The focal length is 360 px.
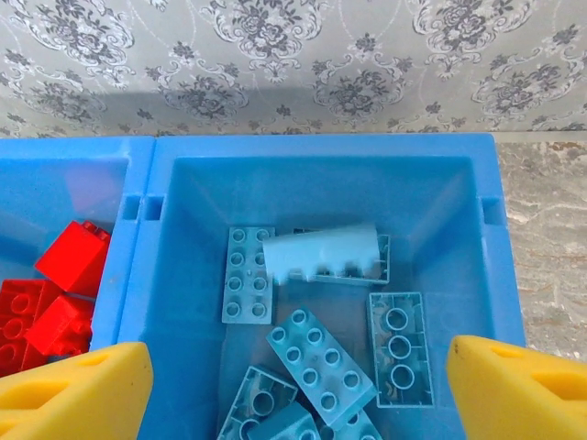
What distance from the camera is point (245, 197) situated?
19.8 cm

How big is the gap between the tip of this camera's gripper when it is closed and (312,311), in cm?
14.2

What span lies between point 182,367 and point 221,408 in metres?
0.067

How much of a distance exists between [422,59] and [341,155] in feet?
0.399

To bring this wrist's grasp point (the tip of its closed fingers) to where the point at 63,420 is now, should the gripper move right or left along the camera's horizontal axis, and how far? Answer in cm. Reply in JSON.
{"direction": "left", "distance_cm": 4.1}

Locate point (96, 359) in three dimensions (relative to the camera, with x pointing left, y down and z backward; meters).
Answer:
(0.045, 0.031, -0.080)

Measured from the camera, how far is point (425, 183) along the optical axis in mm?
176

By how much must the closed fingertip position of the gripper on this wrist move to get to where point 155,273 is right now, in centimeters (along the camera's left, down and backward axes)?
(5.7, -1.4, -5.1)

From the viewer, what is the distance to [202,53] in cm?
23.1

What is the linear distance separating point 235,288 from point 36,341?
12.9 cm

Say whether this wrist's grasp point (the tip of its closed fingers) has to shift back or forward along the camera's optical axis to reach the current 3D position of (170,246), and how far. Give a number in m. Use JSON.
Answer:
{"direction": "forward", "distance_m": 0.062}

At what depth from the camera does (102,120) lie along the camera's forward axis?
30.4 centimetres

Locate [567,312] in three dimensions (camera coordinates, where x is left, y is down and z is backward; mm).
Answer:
(-178, 60, -231)

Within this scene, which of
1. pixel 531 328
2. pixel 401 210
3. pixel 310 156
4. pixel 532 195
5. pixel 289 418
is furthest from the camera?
pixel 532 195

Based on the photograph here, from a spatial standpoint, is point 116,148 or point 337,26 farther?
point 337,26

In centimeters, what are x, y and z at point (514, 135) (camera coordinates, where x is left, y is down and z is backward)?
(-17.2, -6.7, -27.8)

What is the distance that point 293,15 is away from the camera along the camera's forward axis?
0.663 feet

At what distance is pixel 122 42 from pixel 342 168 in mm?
168

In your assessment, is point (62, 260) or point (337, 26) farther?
point (62, 260)

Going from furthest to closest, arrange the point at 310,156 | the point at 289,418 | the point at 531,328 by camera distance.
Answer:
the point at 531,328 → the point at 289,418 → the point at 310,156

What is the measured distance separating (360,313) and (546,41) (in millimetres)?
201

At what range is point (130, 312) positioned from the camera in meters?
0.138

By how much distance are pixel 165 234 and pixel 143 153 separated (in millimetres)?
42

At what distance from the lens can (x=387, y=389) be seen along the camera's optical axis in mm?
201

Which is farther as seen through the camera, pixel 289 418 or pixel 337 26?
pixel 337 26

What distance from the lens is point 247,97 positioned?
10.68 inches

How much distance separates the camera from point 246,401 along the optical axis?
0.647 feet
